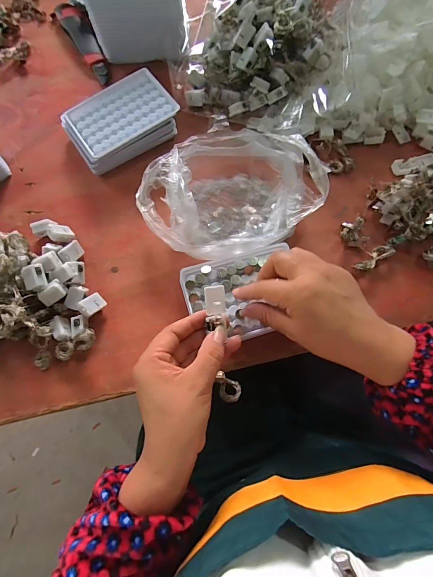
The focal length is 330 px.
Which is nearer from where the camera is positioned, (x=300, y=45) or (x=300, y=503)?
(x=300, y=503)

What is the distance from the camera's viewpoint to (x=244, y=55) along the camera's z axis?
443mm

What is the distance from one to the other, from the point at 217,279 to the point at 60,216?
22.4 centimetres

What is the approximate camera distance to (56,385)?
0.359 metres

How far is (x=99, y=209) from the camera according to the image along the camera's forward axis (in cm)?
43.4

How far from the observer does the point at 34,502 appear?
30.82 inches

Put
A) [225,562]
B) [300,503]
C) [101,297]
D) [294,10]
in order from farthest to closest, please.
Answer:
[294,10], [101,297], [300,503], [225,562]

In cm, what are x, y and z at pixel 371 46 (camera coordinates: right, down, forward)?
(20.9, -32.6, 44.5)

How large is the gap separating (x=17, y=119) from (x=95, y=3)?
7.45 inches

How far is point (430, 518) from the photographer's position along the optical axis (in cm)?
22.6

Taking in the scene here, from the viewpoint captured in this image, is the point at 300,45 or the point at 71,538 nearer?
the point at 71,538

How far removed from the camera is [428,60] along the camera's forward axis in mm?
447

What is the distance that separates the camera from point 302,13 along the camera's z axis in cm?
43.1

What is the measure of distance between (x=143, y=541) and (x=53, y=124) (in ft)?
1.706

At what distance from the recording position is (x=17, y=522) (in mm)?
767

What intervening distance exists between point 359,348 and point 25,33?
684 millimetres

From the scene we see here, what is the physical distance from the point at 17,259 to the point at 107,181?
0.514ft

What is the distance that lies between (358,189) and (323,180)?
9.1cm

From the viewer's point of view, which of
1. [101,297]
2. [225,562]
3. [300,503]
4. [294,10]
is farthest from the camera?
[294,10]

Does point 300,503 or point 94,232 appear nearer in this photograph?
point 300,503

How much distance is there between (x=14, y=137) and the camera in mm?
469

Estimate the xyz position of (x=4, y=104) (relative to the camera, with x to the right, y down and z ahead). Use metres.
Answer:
(-0.315, -0.274, 0.491)

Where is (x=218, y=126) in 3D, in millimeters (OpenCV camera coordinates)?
(2, -194, 397)
